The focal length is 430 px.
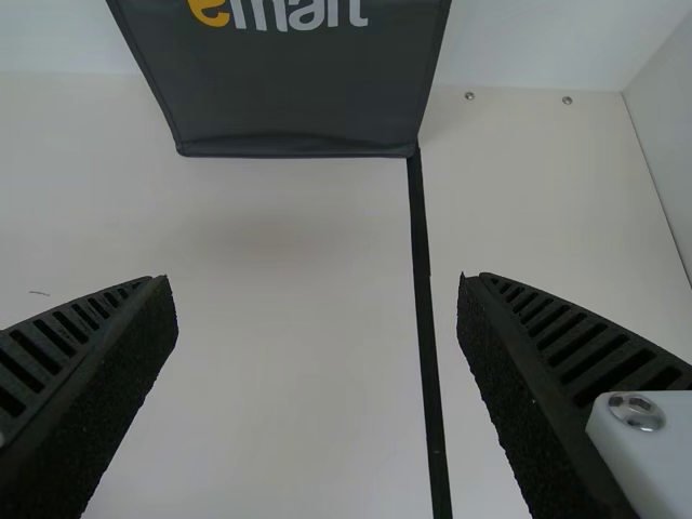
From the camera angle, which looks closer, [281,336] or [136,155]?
[281,336]

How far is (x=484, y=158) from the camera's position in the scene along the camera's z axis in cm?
54.5

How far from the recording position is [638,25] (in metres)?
0.518

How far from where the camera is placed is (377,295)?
45.8 centimetres

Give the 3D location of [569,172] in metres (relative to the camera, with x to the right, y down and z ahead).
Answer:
(0.286, -0.111, 0.542)

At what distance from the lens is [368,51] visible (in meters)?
0.392

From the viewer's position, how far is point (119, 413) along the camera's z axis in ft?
0.281

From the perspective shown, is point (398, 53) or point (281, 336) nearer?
point (398, 53)

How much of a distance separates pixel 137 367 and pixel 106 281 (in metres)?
0.415

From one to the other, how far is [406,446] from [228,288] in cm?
23.9

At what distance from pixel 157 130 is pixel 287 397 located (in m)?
0.374

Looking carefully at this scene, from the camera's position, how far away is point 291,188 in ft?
1.678

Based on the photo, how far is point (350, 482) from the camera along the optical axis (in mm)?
382

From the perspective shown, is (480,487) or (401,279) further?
(401,279)

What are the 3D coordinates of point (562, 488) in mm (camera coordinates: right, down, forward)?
(33, 35, 64)

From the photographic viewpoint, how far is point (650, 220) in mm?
519

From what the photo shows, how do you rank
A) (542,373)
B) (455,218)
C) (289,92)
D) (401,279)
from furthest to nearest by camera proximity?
(455,218), (401,279), (289,92), (542,373)

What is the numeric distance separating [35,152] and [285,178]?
12.25 inches

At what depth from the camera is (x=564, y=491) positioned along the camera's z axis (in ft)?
0.207

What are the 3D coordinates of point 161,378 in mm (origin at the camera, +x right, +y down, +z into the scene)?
(-180, 117, 411)

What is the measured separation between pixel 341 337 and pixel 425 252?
0.452ft

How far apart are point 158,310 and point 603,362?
3.89 inches

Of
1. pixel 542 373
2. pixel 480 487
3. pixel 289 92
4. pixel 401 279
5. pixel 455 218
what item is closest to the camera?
pixel 542 373
